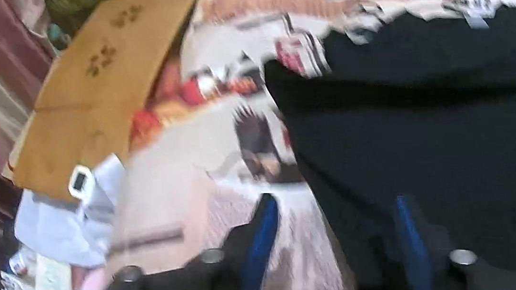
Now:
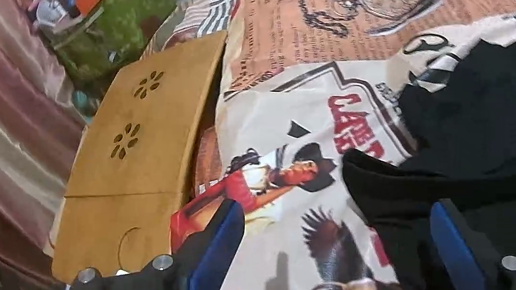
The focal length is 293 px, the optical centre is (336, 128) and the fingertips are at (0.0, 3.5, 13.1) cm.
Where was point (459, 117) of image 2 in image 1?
[365, 55]
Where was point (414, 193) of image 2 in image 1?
[316, 94]
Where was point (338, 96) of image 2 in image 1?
[284, 39]
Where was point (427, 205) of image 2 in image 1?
[324, 103]
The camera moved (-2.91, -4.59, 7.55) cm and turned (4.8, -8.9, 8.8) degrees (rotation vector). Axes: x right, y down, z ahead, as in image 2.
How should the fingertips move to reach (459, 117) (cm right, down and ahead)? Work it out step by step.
Match in image 1: (365, 55)
Lens distortion: too large to triangulate
Estimated depth: about 20.2 cm
Right of the camera: about 9.1 cm
Down from the camera: about -0.8 cm
From the fingertips = (right, down, depth) - fingertips = (9.1, -0.8, 20.2) - (0.0, 3.5, 13.1) = (9.1, -4.3, 7.1) cm
If I closed now, would that point be between the fingertips? no
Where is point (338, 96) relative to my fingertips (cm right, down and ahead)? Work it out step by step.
Match in image 1: (284, 39)
Lens distortion: too large to triangulate
Estimated depth: about 33.7 cm
Right of the camera = (x - centre x) * depth / focal length = (338 - 336) * 33.7 / 293 = 0.2 cm
Down from the camera = (y - centre y) * depth / focal length = (96 - 128) * 33.7 / 293 = -3.7 cm
From the fingertips = (right, down, depth) - fingertips = (0.2, -3.7, 33.7) - (0.0, 3.5, 13.1) = (0.2, -7.2, 20.6) cm
If I closed now, would that point be between the fingertips? no
